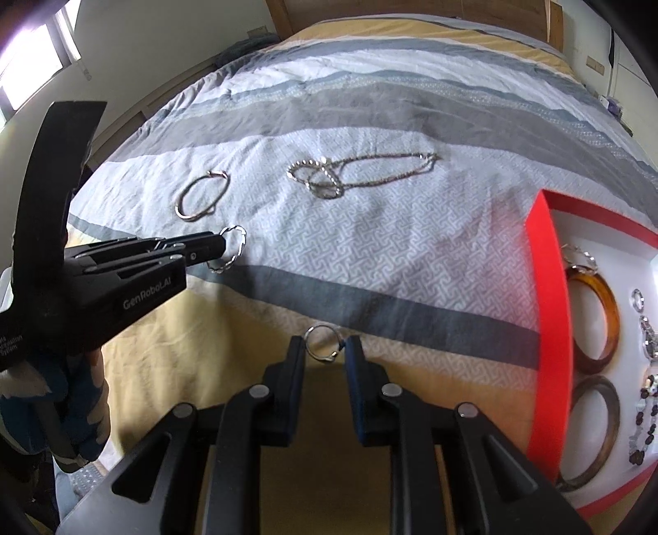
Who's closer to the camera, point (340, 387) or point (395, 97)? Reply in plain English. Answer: It looks like point (340, 387) is nearer.
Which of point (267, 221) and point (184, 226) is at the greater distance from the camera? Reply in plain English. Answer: Point (184, 226) is further.
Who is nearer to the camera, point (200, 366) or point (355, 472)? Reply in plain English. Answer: point (355, 472)
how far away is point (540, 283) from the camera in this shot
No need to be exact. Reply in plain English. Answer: Its depth is about 113 millimeters.
